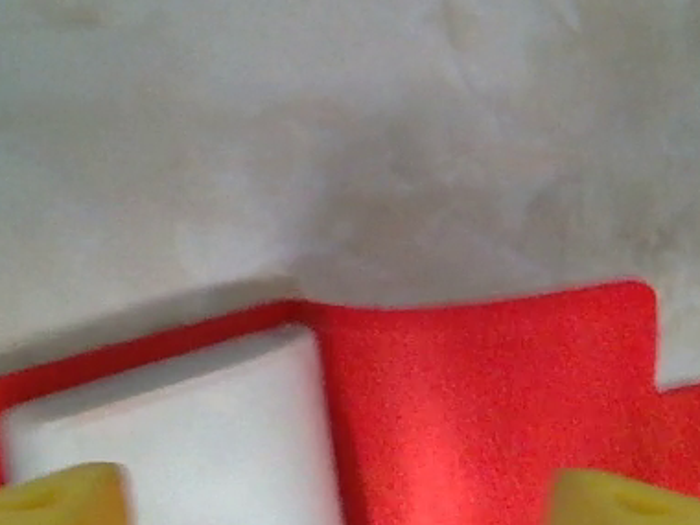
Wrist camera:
- Let me know how far beyond the spot at column 198, row 315 the spot at column 513, row 249 sits along the viewing direction. Give it in inches. No need to be exact.
= 2
- between the spot at column 358, row 406 and the spot at column 30, row 301 which is further from camera
= spot at column 358, row 406
- i need the depth for the spot at column 19, row 437
Give it in inches. No need to be exact.
= 5
- What is the depth value of the spot at column 360, row 201 (inches)? No need to be exact.
= 7
- How far from the camera would you say the spot at column 10, row 245 is (inches)? No need to be exact.
= 6
